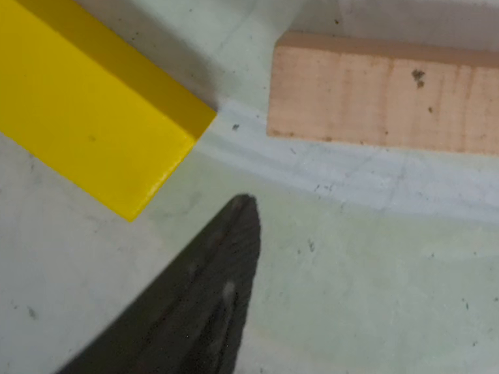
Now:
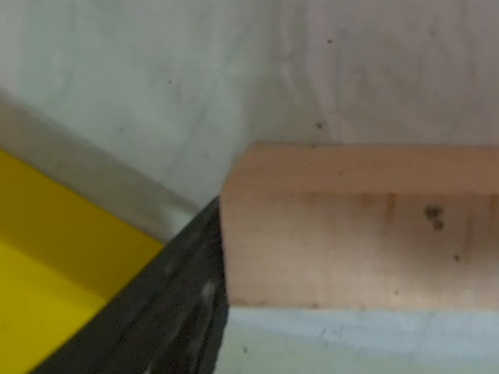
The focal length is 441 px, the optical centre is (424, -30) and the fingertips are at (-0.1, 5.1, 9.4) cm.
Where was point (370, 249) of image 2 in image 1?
[373, 98]
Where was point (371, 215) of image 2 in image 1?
[376, 72]
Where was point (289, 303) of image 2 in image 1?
[310, 136]
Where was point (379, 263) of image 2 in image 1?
[378, 109]
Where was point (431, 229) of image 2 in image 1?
[415, 86]
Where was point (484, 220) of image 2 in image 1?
[451, 83]
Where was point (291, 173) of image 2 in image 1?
[319, 45]
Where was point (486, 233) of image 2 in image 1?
[451, 93]
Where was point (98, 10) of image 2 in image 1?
out of view
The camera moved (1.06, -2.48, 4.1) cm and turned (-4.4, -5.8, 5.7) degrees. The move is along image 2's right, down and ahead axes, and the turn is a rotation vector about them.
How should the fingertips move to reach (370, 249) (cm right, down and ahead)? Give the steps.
Match in image 1: (373, 98)
Lens distortion: small
Corrected for the turn = (373, 98) rotated by (4.4, 5.8, -5.7) degrees = (429, 64)
Parallax in y = 64 − 249 = -185 px
Pixels from centre = 64 − (-30) = 94 px
Depth = (focal length × move down − pixels from centre × move ahead) / parallax = (441 × (-2.48) − 94 × 4.1) / (-185) = (-1093.68 − 385.4) / (-185) = -1479.08 / (-185) = 8.0 cm
Right of the camera ≈ -1.0 cm
Down from the camera ≈ 4.7 cm
Offset = (right, down, depth) − fingertips = (-1.0, 4.7, 8.0) − (-0.1, 5.1, 9.4) = (-0.9, -0.4, -1.4) cm
Is that point where the fingertips would close? yes
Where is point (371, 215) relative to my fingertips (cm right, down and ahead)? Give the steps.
Match in image 1: (376, 72)
Lens distortion: small
Corrected for the turn = (376, 72) rotated by (4.4, 5.8, -5.7) degrees = (430, 38)
Parallax in y = 38 − 215 = -177 px
Pixels from centre = 38 − (-30) = 68 px
Depth = (focal length × move down − pixels from centre × move ahead) / parallax = (441 × (-2.48) − 68 × 4.1) / (-177) = (-1093.68 − 278.8) / (-177) = -1372.48 / (-177) = 7.8 cm
Right of the camera ≈ -0.9 cm
Down from the camera ≈ 4.0 cm
Offset = (right, down, depth) − fingertips = (-0.9, 4.0, 7.8) − (-0.1, 5.1, 9.4) = (-0.8, -1.1, -1.6) cm
Is that point where the fingertips would close? maybe
